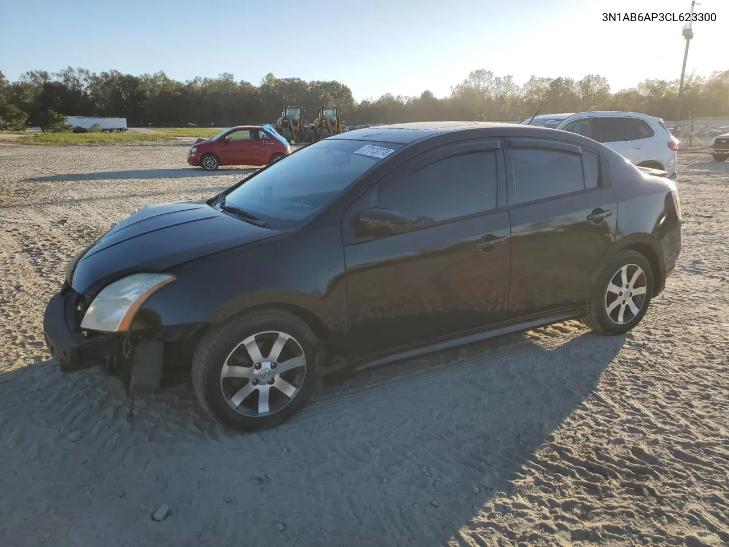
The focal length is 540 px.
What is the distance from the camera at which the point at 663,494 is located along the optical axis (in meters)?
2.71

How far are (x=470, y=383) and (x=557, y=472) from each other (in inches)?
39.9

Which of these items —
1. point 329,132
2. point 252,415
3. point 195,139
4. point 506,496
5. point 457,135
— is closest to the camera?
point 506,496

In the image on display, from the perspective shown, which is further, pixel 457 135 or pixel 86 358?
pixel 457 135

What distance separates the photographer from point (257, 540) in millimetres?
2420

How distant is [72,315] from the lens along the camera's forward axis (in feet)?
10.6

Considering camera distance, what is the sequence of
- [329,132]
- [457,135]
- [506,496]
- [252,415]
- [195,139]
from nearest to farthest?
[506,496] < [252,415] < [457,135] < [329,132] < [195,139]

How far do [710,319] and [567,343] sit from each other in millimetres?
1509

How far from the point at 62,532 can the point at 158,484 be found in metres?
0.46

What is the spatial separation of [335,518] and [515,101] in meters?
75.9

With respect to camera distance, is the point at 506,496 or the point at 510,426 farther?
the point at 510,426

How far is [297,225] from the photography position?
331 centimetres

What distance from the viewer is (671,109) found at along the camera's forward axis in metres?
51.5

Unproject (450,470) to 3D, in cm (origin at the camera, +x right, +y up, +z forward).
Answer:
(46, -105, 289)

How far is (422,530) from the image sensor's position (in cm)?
247

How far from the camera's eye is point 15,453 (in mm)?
2980

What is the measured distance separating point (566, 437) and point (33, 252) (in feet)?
22.2

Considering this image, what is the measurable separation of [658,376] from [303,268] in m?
2.69

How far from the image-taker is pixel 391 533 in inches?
96.7

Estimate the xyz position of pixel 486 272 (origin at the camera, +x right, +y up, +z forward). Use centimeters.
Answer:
(84, 1, 375)

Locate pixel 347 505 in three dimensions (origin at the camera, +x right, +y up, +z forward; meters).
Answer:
(-0.08, -1.13, 2.64)

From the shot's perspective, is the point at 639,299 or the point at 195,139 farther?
the point at 195,139

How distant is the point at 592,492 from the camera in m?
2.74
